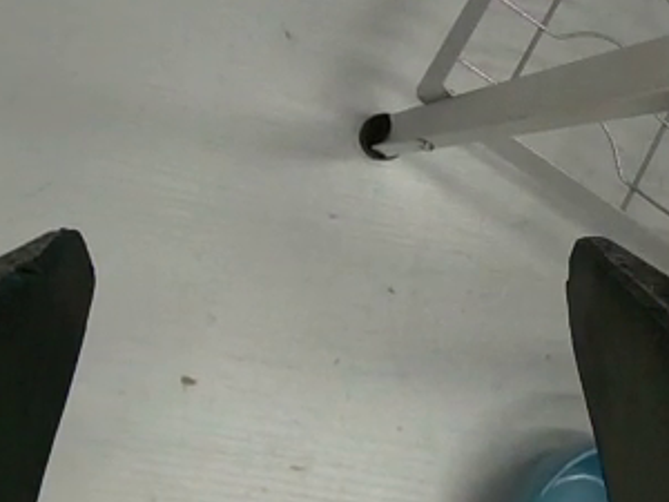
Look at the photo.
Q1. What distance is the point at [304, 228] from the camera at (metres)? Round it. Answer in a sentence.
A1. The depth of the point at [304, 228] is 0.42 metres.

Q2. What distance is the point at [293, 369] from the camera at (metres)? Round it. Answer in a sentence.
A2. The depth of the point at [293, 369] is 0.42 metres.

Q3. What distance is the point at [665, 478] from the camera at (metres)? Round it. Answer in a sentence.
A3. The depth of the point at [665, 478] is 0.10 metres.

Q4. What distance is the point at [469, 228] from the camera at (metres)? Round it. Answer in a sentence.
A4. The depth of the point at [469, 228] is 0.45 metres.

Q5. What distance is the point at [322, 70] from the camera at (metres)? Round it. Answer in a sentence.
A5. The depth of the point at [322, 70] is 0.42 metres.

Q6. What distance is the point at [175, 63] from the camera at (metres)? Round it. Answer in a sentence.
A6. The depth of the point at [175, 63] is 0.40 metres.

